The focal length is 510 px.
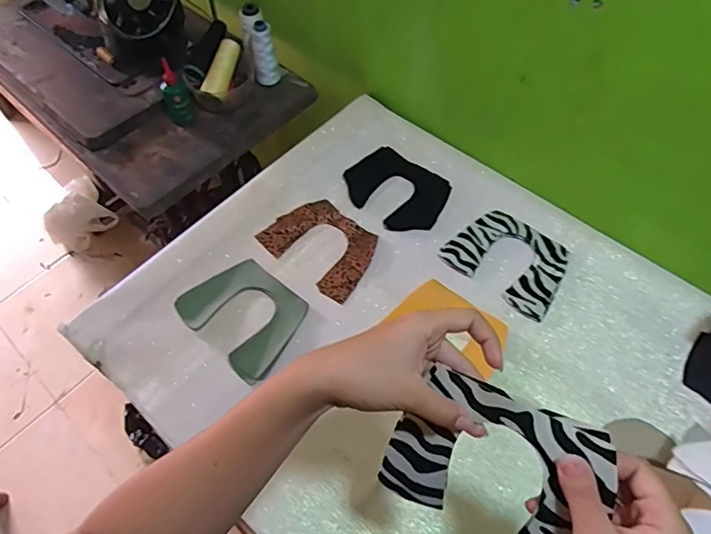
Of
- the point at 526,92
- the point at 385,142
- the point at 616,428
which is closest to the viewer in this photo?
the point at 616,428

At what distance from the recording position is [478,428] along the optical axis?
1.162ft

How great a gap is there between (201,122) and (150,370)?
0.45 m

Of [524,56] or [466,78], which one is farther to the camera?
[466,78]

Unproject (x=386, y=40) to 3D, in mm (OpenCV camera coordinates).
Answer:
(47, -361, 803)

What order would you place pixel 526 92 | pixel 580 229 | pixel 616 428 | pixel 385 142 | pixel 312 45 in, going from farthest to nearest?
pixel 312 45 → pixel 385 142 → pixel 580 229 → pixel 526 92 → pixel 616 428

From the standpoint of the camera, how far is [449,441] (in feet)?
1.22

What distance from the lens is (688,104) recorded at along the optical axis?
0.56m

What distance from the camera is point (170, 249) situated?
2.395 feet

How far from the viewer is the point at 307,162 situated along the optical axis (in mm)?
805

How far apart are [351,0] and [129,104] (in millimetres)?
424

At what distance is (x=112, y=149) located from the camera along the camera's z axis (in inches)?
33.28

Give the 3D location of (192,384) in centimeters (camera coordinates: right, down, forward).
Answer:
(-20.5, 14.6, 63.7)

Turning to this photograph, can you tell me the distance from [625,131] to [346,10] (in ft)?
1.53

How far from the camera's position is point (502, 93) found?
28.46 inches

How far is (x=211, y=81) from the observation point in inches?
33.94

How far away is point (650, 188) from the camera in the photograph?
2.161 ft

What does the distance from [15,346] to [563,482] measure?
5.384ft

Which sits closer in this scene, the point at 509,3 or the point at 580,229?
the point at 509,3

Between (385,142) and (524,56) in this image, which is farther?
(385,142)

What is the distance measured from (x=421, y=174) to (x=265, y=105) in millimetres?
303

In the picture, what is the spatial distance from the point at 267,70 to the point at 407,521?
0.75 meters

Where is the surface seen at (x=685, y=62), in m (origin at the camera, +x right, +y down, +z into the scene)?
(0.339, -0.212, 0.537)
